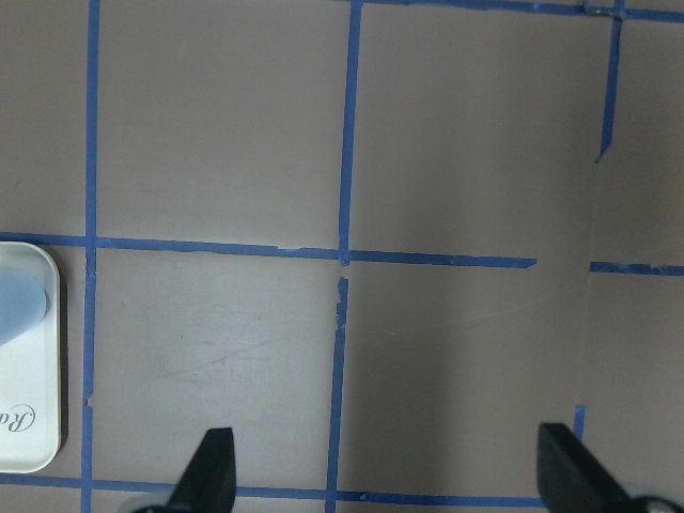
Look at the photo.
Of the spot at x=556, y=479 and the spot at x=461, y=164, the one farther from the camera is the spot at x=461, y=164.
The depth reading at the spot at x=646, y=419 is 49.2 centimetres.
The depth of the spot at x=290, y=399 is 48.6 centimetres.
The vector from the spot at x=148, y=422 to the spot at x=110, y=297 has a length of 12.8 centimetres.
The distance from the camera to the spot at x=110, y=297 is 47.6 centimetres.
